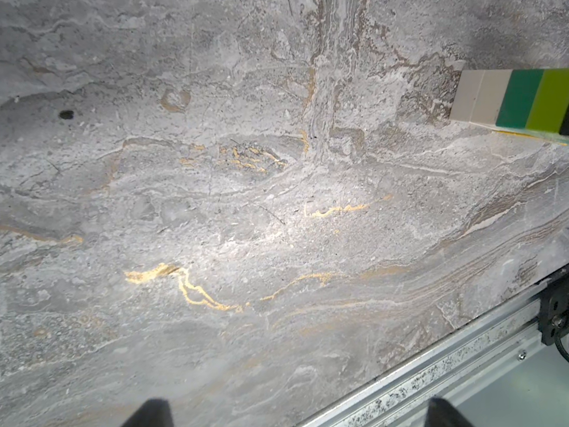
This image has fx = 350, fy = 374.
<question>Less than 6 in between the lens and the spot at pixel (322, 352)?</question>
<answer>No.</answer>
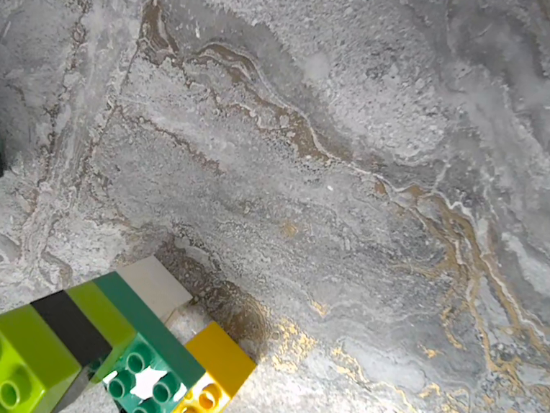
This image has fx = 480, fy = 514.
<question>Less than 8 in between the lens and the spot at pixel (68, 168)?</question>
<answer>No.</answer>
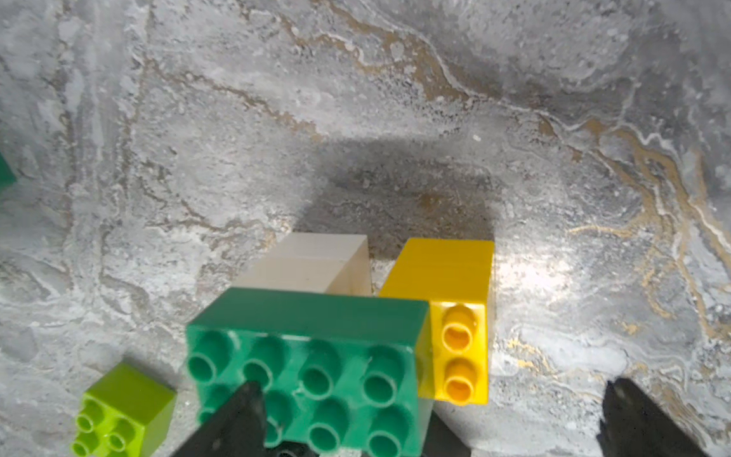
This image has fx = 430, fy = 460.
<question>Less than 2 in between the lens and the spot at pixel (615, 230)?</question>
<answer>No.</answer>
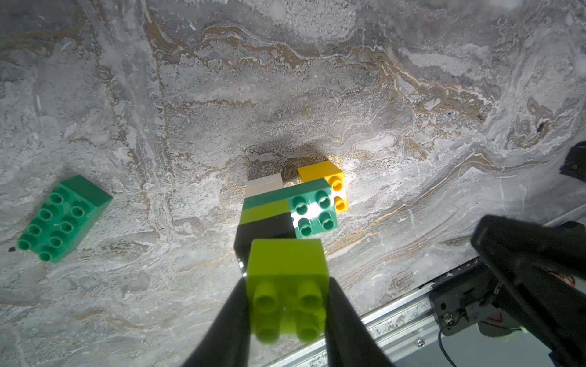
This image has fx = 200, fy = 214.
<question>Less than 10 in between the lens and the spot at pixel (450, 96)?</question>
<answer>Yes.</answer>
